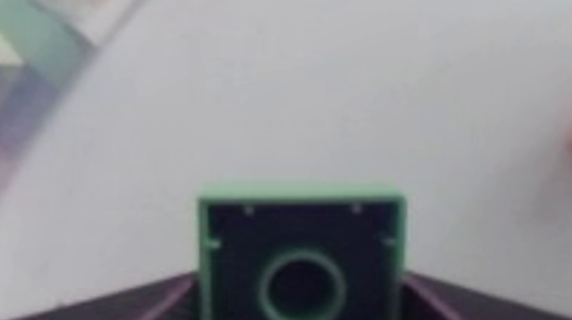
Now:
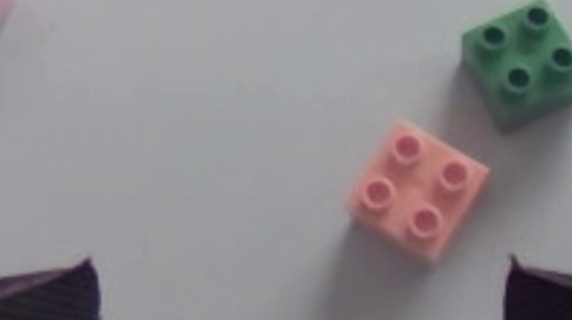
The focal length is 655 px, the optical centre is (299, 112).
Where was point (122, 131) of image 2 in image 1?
[385, 4]
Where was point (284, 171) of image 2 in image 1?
[522, 85]
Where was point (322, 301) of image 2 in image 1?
[532, 196]
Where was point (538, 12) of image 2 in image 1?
out of view
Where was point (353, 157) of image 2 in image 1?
out of view
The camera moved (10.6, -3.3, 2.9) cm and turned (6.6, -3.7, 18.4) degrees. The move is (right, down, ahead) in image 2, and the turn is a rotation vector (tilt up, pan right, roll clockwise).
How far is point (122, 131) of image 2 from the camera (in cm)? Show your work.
Same point in image 1: (385, 4)
Lens distortion: small
Without the rotation = (385, 4) rotated by (-6.6, 3.7, -18.4) degrees = (400, 50)
Shift in x = 400 - 122 = 278 px
Pixels from centre = 400 - 299 = 101 px
Depth = (focal length * move right - pixels from centre * move ahead) / shift = (655 * 10.6 - 101 * 2.9) / 278 = (6943 - 292.9) / 278 = 6650.1 / 278 = 23.9 cm
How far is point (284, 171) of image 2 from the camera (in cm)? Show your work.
Same point in image 1: (522, 85)
Lens distortion: too large to triangulate
Depth: about 21.7 cm
